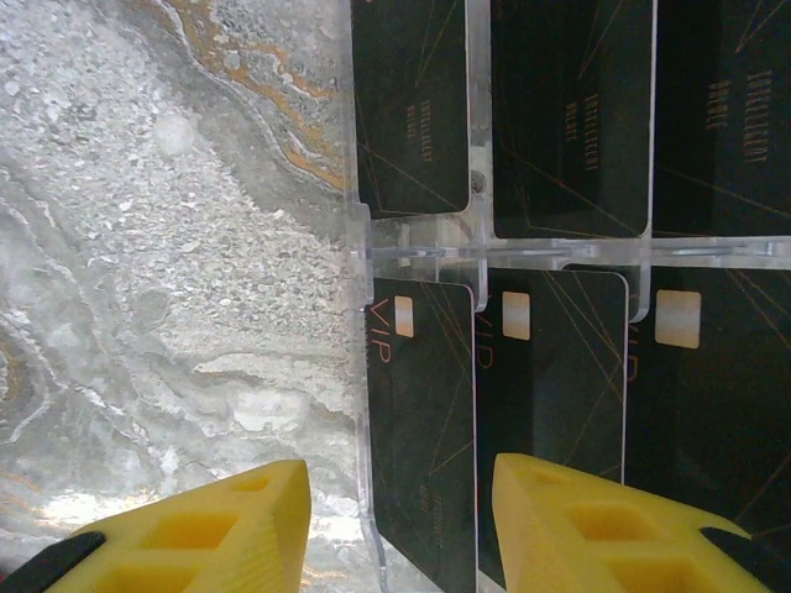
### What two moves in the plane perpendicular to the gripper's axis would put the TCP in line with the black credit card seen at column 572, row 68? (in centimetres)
right by 3.6 centimetres; up by 7.2 centimetres

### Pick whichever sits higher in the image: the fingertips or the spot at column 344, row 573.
the fingertips

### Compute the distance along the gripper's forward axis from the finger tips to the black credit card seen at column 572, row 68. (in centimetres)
4.3 centimetres

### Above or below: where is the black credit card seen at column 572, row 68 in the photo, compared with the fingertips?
above

